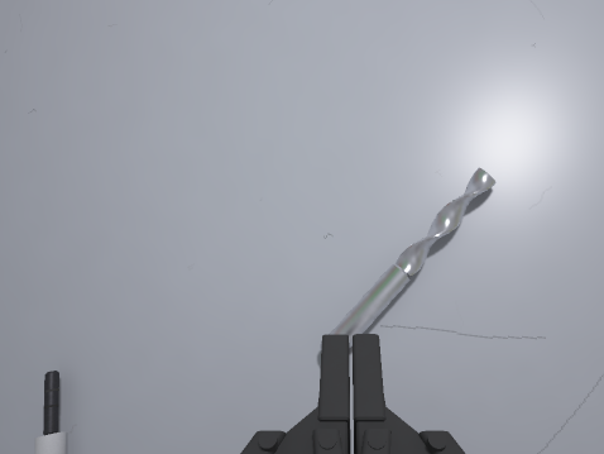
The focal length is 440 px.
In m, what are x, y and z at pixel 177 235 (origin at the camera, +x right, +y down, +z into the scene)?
(-0.070, 0.005, 0.257)

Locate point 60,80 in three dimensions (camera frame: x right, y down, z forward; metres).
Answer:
(-0.171, -0.104, 0.321)

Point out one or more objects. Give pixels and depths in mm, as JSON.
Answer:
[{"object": "plug", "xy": [52, 440], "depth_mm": 224}]

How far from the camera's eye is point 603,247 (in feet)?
0.65

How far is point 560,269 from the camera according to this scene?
0.20 m

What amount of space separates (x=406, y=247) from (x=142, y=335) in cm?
14.7

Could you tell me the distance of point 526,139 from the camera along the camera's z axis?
0.22 metres

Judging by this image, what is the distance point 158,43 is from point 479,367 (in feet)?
0.94

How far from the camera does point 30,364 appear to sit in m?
0.25

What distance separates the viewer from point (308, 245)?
235 millimetres

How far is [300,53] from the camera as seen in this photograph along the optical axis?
27.8 cm

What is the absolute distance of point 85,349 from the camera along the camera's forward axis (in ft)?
0.81

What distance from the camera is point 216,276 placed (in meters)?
0.24
